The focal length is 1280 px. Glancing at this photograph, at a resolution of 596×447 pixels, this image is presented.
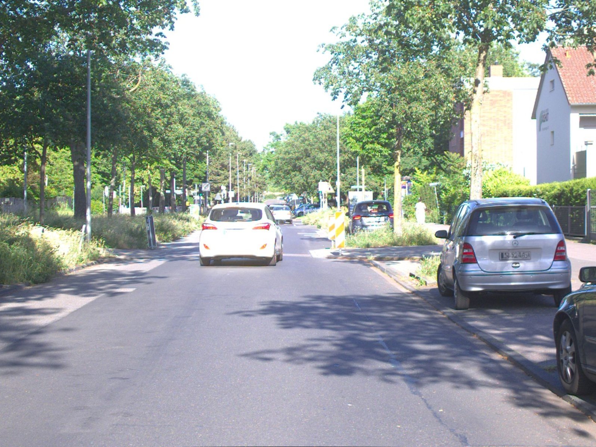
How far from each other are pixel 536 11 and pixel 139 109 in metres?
26.2

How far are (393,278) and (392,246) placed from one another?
1314cm

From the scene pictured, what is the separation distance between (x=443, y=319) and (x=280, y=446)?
9.40 meters

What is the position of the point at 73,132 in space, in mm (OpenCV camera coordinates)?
(-7114, -2860, 40309)

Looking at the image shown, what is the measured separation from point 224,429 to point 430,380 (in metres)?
3.13

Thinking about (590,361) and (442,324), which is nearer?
(590,361)

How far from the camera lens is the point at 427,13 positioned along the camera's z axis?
22341 millimetres

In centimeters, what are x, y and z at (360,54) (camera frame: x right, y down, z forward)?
(200, -534, 4078)

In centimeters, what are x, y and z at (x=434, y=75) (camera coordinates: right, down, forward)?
(425, -458, 3989)

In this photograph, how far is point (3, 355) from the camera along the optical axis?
12.8m

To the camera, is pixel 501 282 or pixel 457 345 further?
pixel 501 282

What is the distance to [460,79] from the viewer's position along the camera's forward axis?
41973 mm

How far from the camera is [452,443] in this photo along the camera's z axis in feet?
27.7

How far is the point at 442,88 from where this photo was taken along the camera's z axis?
131ft

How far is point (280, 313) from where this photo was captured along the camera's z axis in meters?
17.6

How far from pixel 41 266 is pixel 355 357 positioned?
13.1 metres

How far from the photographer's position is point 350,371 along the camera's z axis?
11.8 meters

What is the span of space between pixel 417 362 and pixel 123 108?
95.4 ft

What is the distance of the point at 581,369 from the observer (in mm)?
10127

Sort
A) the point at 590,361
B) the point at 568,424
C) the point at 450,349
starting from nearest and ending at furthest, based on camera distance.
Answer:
the point at 568,424 < the point at 590,361 < the point at 450,349

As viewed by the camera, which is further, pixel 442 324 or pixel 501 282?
pixel 501 282

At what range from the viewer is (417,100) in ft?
129

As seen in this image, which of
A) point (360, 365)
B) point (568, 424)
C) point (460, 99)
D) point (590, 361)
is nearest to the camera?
point (568, 424)
